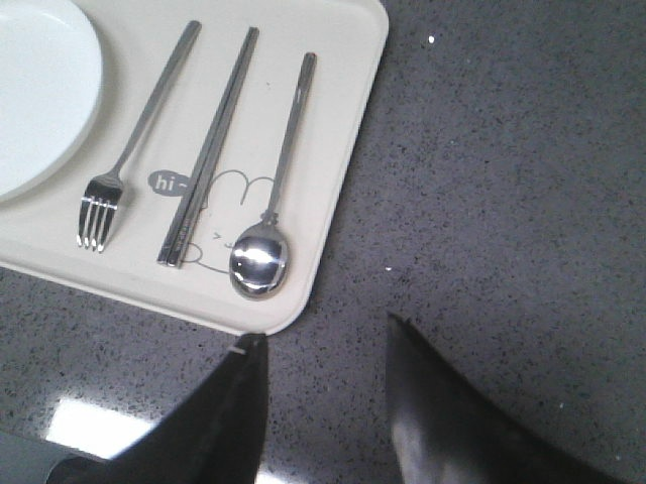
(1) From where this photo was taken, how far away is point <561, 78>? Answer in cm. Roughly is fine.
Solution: 36cm
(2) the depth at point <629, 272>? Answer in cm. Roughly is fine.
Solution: 31cm
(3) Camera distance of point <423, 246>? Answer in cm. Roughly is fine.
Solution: 32cm
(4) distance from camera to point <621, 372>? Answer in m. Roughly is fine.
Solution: 0.29m
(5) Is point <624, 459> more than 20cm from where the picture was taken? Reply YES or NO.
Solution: YES
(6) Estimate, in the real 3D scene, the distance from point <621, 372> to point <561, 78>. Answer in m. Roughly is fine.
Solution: 0.21m
